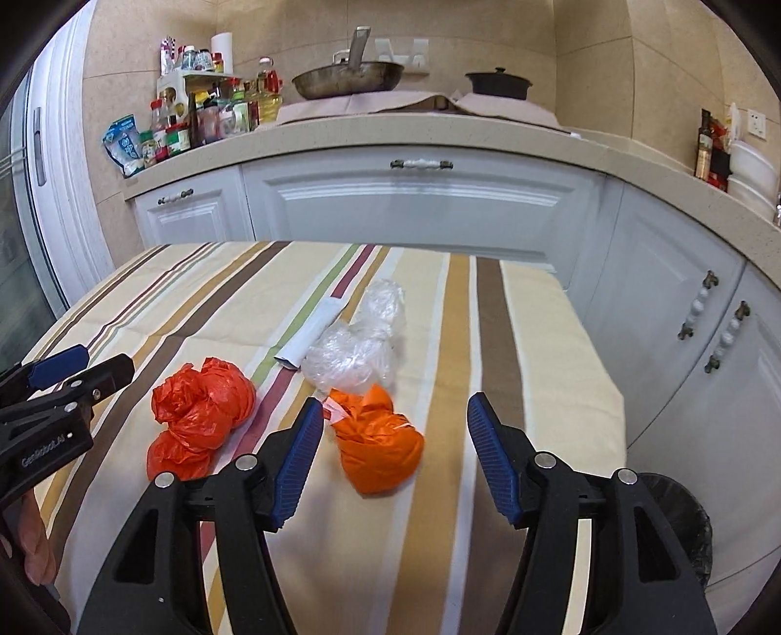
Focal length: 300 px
| gripper opening for the orange plastic bag at (380, 448) | 3.7 cm |
